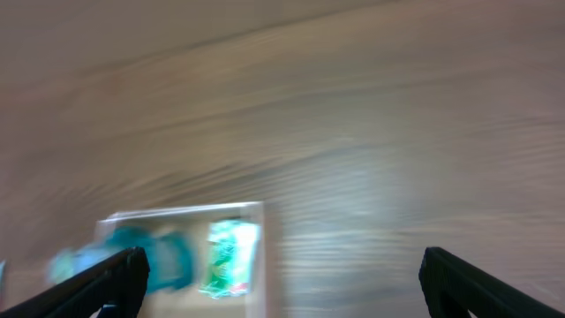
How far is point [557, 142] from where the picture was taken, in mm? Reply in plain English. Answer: Measured from the camera, point [557, 142] is 366 millimetres away.
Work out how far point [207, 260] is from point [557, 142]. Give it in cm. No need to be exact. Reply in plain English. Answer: The distance separating point [207, 260] and point [557, 142] is roughly 49 centimetres.
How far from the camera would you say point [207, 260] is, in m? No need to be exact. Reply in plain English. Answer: The depth of point [207, 260] is 0.41 metres.
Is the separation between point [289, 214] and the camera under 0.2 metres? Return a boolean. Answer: false
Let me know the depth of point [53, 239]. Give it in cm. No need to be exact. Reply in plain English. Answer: Point [53, 239] sits 47 centimetres from the camera.
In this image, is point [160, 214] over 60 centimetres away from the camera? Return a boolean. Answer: false
